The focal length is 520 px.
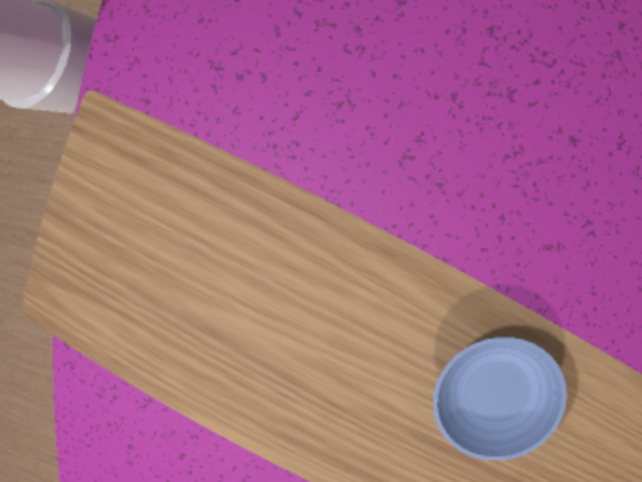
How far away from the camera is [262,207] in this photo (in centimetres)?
36.2

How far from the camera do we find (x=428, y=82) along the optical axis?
0.330 meters

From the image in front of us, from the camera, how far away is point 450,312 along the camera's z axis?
13.57 inches

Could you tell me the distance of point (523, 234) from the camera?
0.329 meters

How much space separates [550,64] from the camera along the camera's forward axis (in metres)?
0.312

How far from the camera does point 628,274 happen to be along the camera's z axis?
317mm

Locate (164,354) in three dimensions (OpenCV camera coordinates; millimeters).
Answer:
(-125, 85, 392)

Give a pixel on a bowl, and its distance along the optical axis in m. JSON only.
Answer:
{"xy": [499, 399], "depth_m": 0.341}

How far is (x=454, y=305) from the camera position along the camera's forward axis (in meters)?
0.344

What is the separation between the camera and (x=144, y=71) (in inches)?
14.46
